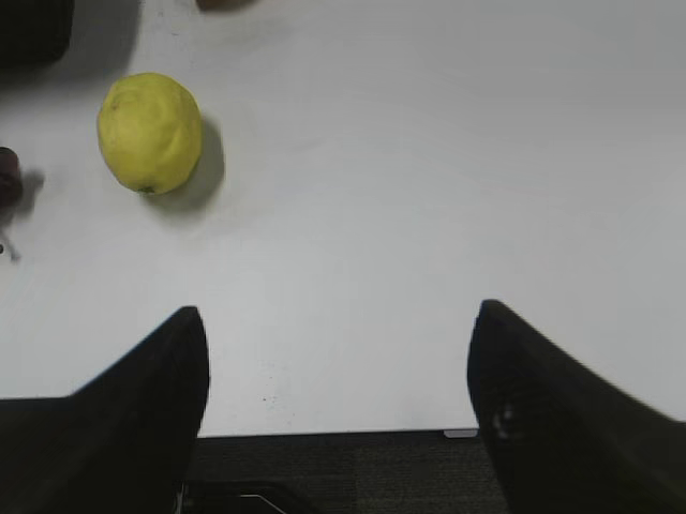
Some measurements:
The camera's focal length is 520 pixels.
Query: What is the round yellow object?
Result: It looks like a piece of yellow fruit, such as an apple or a lemon.
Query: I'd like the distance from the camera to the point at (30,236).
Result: approximately 15.3 inches
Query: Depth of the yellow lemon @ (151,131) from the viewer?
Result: approximately 13.2 inches
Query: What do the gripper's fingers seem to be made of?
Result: They seem to be made of a dark plastic or rubber, though they are too blurry to be sure.
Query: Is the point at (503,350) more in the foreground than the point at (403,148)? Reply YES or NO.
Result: YES
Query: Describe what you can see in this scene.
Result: A mostly empty white tabletop is seen from above, with a few objects near its left side and top edge, including a yellow one. Two dark, blurry gripper fingers reach in from the lower corners. Beyond the table's edge, at the bottom, there is a dark area.
